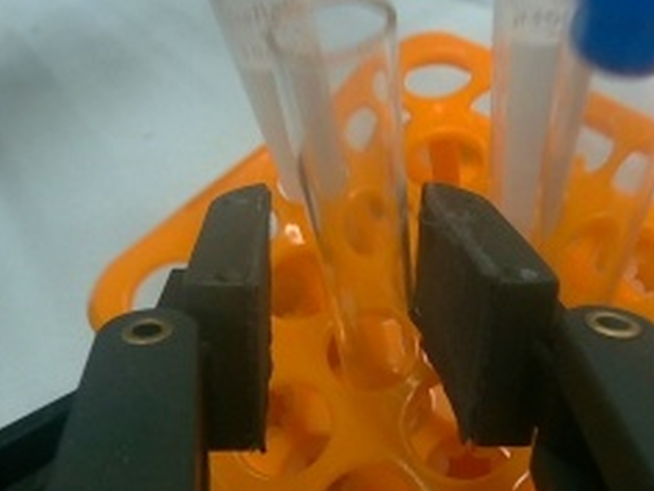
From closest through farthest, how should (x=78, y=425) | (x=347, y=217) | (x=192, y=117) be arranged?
(x=78, y=425) < (x=347, y=217) < (x=192, y=117)

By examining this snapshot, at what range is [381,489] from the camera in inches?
4.08

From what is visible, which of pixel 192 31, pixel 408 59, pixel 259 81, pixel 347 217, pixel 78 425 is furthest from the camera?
pixel 192 31

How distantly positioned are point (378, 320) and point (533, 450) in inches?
1.11

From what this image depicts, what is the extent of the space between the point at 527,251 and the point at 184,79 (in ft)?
0.747

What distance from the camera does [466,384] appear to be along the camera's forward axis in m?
0.082

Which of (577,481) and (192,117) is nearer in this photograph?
(577,481)

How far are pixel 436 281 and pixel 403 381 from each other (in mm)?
21

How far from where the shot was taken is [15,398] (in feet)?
0.617

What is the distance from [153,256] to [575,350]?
0.330 feet

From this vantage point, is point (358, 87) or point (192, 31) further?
point (192, 31)

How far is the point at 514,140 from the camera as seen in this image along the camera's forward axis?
9.9 centimetres

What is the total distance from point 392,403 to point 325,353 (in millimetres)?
17

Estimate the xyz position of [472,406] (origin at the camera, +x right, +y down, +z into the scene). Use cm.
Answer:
(1.9, 2.1, 8.0)

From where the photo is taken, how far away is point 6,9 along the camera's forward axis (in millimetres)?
361

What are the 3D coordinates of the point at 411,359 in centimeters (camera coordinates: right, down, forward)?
(1.4, 1.8, 9.9)

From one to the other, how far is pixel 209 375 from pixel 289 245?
0.052 m

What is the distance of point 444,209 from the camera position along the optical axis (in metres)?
0.091

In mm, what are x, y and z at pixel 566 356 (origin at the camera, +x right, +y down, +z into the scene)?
(28, 13, 71)

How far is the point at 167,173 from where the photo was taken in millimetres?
237

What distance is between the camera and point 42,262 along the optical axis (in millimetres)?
222

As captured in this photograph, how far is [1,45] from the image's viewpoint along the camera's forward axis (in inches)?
13.19

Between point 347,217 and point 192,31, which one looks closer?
point 347,217
